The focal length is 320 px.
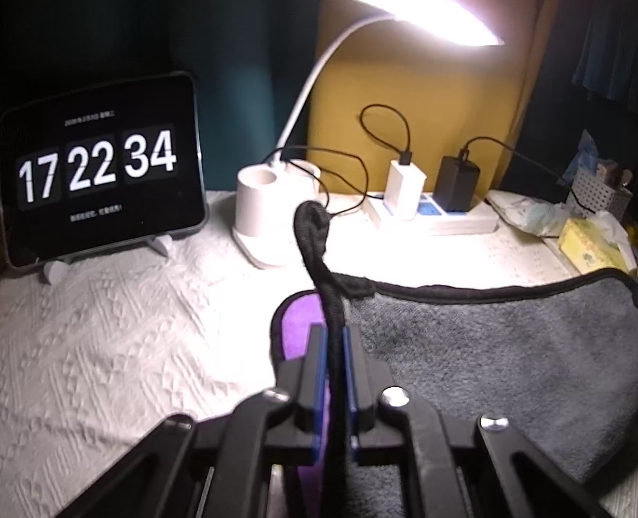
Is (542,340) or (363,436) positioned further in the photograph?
(542,340)

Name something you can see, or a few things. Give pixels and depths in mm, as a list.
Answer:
- white textured tablecloth [101,336]: 219 mm
- tablet clock [101,169]: 273 mm
- lit desk lamp [277,211]: 327 mm
- towel [490,362]: 136 mm

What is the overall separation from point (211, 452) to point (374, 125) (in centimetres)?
39.2

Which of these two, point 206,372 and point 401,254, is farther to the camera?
point 401,254

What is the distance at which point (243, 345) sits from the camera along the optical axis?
0.783 feet

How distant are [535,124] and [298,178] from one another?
48.0 centimetres

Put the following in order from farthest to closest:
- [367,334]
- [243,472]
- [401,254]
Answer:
[401,254] → [367,334] → [243,472]

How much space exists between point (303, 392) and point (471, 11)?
0.22 meters

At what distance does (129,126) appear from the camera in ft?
0.92

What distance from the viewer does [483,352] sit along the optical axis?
139mm

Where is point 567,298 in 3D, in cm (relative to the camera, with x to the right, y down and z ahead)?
(17.2, 2.8, 17.1)

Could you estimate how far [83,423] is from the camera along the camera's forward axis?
15.7cm

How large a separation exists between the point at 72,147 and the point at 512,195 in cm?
60.3

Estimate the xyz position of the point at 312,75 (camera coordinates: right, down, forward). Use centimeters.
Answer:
(-0.7, -17.5, 26.8)

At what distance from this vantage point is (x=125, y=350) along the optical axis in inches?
8.42

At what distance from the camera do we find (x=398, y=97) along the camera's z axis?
0.35m

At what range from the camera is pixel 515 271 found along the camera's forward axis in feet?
1.15

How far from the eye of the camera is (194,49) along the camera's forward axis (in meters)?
0.28
